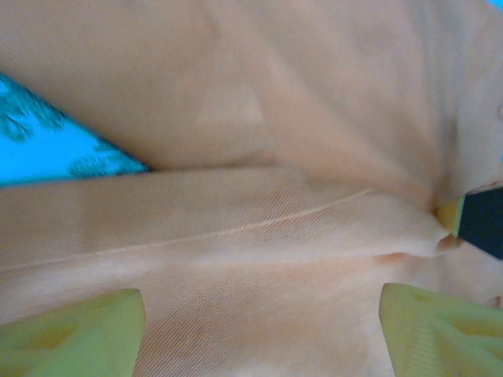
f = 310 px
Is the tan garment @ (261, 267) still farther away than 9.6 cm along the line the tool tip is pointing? No.
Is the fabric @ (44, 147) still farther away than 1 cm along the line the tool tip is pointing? Yes.
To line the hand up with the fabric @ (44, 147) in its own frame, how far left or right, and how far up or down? 7.5 cm to the left, 3.9 cm up.
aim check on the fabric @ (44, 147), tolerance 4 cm No.
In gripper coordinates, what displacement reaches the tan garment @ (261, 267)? 0.2 cm to the right, 4.2 cm down, 6.5 cm forward.
